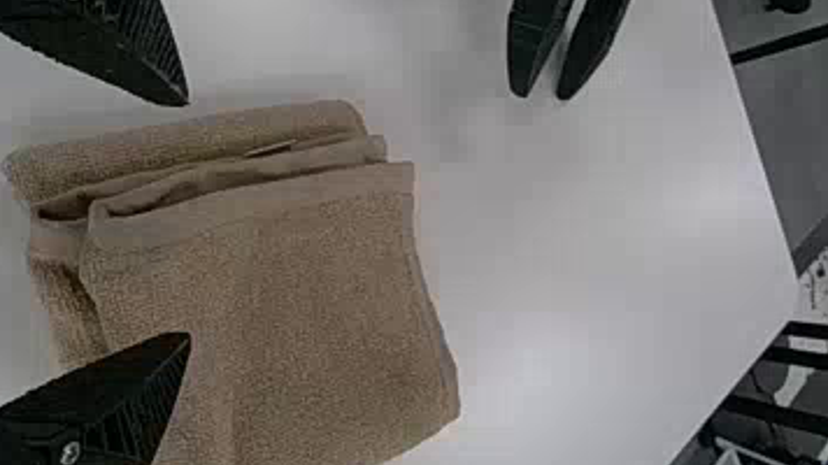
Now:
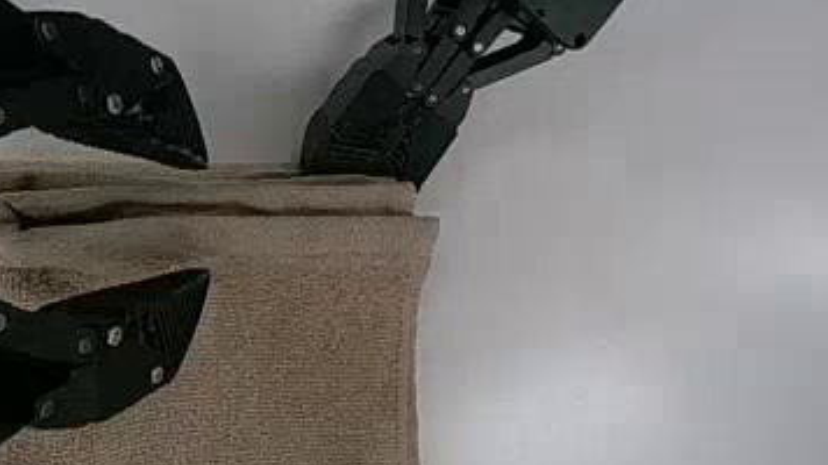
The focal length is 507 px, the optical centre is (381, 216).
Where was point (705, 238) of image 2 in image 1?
[621, 152]
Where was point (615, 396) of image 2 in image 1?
[576, 289]
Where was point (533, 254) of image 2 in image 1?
[492, 177]
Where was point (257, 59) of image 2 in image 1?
[244, 31]
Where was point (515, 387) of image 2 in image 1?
[496, 290]
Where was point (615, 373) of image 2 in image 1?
[572, 270]
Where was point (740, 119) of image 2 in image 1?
[630, 54]
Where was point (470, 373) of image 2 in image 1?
[460, 282]
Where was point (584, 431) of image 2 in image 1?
[557, 321]
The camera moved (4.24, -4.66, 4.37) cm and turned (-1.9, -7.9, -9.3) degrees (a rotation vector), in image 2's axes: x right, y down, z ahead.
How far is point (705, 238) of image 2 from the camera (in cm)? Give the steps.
In image 1: (621, 152)
Lens distortion: small
Corrected for the turn = (621, 152) rotated by (1.9, 7.9, 9.3) degrees = (724, 178)
Disparity in y = 178 - 238 = -60 px
Pixels from centre = 178 - 216 = -38 px
Depth = (focal length * move down - pixels from centre * move ahead) / disparity = (507 * (-4.66) - (-38) * 4.37) / (-60) = (-2362.62 - (-166.06)) / (-60) = -2196.56 / (-60) = 36.6 cm
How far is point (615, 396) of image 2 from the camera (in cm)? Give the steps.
In image 1: (576, 289)
Lens distortion: small
Corrected for the turn = (576, 289) rotated by (1.9, 7.9, 9.3) degrees = (645, 314)
Disparity in y = 314 - 396 = -82 px
Pixels from centre = 314 - 216 = 98 px
Depth = (focal length * move down - pixels from centre * move ahead) / disparity = (507 * (-4.66) - 98 * 4.37) / (-82) = (-2362.62 - 428.26) / (-82) = -2790.88 / (-82) = 34.0 cm
